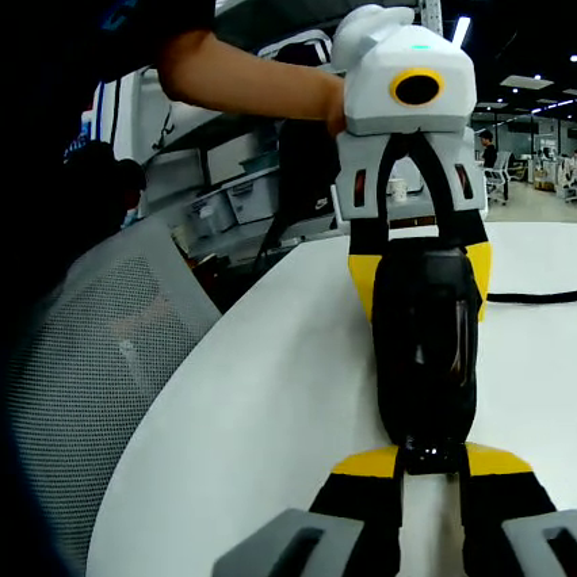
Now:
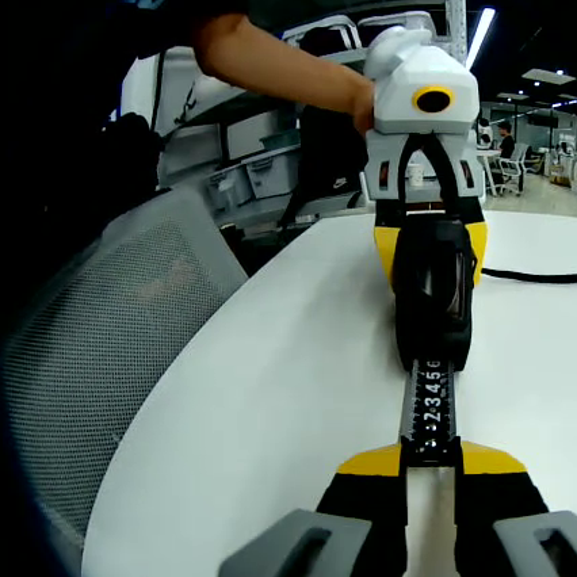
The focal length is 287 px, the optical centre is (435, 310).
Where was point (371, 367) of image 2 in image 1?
[360, 433]
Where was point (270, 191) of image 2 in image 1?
[252, 216]
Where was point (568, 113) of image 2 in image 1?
[548, 117]
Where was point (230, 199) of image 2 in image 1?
[213, 226]
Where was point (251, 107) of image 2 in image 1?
[230, 130]
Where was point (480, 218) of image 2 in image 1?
[482, 237]
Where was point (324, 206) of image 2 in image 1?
[307, 228]
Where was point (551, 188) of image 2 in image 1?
[536, 195]
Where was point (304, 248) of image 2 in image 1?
[284, 275]
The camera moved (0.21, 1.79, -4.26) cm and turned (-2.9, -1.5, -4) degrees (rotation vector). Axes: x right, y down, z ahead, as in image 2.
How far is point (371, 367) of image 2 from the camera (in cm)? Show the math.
Match in image 1: (360, 433)
Lens distortion: too large to triangulate
Estimated depth ≈ 18.8 cm
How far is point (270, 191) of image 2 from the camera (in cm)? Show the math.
Match in image 1: (252, 216)
Lens distortion: too large to triangulate
Estimated depth ≈ 115.4 cm
